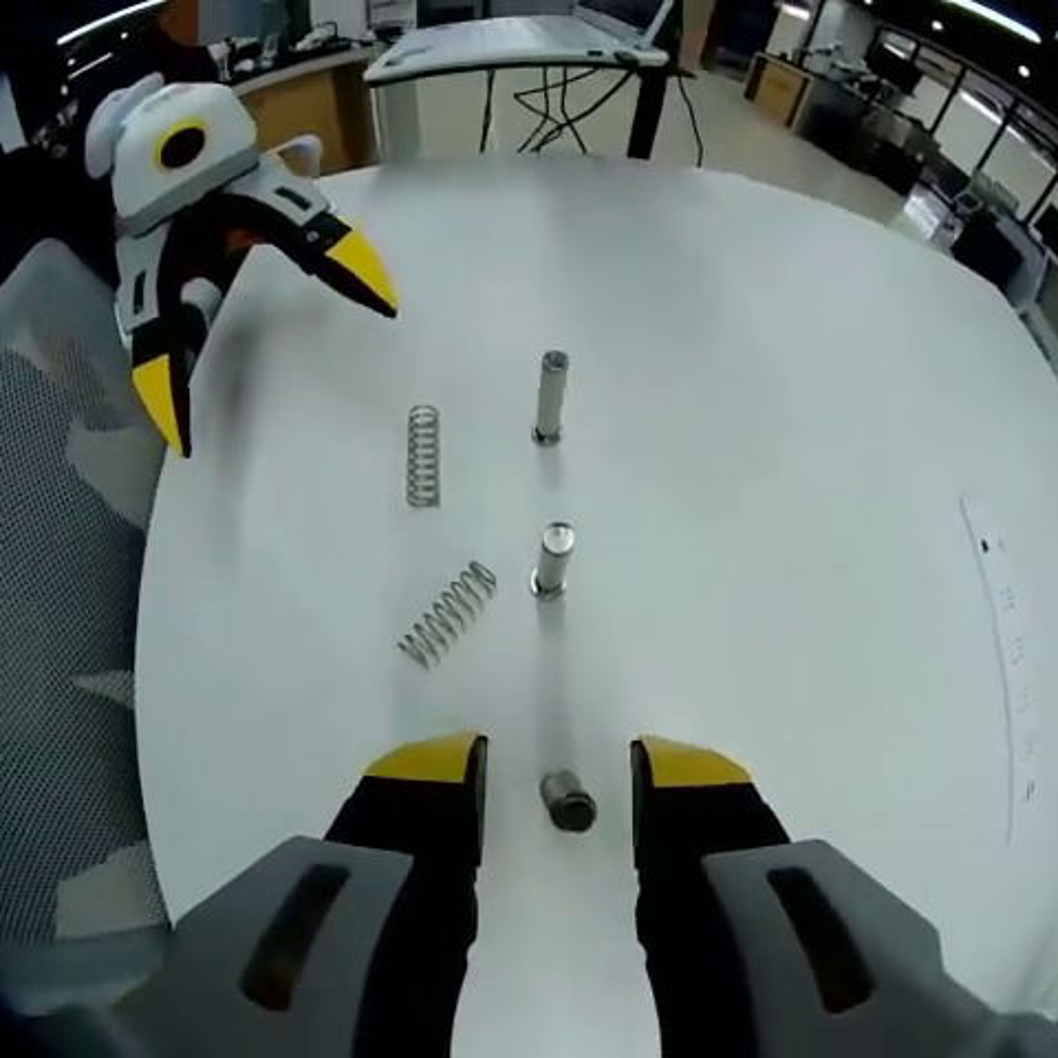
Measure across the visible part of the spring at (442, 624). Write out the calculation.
True size ≈ 5.3 cm
Edge pixels: (414, 658), (488, 571)
Apparent size = √((488 − 414)² + (658 − 571)²) = 114 px
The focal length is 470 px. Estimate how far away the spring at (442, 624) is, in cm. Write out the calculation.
Distance = focal length × true size ÷ apparent size = 470 × 5.3 ÷ 114 = 21.9 cm
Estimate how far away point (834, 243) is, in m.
0.378
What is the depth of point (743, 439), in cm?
25.5
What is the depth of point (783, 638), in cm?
21.3
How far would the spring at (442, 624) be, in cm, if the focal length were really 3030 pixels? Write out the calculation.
Distance = focal length × true size ÷ apparent size = 3030 × 5.3 ÷ 114 = 140.9 cm
